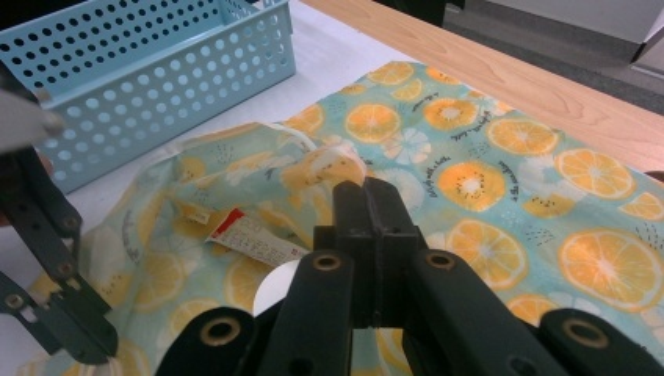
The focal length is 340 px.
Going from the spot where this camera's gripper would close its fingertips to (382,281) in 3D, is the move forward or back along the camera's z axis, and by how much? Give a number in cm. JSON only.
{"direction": "back", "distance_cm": 3.2}

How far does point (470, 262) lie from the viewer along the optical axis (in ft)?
0.72

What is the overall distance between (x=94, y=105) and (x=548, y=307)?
0.36 m

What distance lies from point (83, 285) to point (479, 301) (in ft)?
0.59

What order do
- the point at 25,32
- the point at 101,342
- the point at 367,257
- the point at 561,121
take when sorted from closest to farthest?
the point at 367,257 → the point at 101,342 → the point at 561,121 → the point at 25,32

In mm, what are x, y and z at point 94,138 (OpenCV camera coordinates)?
(-207, -43, 296)

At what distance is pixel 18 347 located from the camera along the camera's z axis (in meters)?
0.23

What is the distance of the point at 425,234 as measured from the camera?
23.7 centimetres

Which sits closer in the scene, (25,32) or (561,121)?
(561,121)

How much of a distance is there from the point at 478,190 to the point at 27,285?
1.140 ft

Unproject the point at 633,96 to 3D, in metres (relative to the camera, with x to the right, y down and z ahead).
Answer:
(1.053, -0.318, 1.178)

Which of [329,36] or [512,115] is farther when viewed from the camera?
[329,36]

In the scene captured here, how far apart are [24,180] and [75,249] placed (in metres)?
0.04

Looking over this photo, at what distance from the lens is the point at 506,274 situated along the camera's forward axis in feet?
0.70

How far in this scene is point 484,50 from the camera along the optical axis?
40.5 centimetres

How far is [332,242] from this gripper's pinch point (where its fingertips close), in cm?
2.6

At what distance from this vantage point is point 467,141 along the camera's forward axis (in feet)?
0.92

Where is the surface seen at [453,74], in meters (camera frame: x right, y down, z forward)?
(0.138, -0.128, 0.383)

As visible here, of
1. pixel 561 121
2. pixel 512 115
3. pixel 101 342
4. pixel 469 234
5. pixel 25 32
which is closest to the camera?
pixel 101 342

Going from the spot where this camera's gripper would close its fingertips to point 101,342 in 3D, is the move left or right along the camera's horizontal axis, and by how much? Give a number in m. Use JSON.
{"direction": "left", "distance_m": 0.115}

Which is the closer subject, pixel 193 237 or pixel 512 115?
pixel 193 237

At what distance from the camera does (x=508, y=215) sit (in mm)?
238

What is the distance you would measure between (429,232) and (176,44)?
0.43 m

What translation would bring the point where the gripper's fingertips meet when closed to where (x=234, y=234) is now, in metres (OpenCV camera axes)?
(-0.077, 0.026, 0.125)

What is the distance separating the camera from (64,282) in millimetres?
156

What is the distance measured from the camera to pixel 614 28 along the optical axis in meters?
1.26

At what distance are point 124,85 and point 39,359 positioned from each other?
8.15 inches
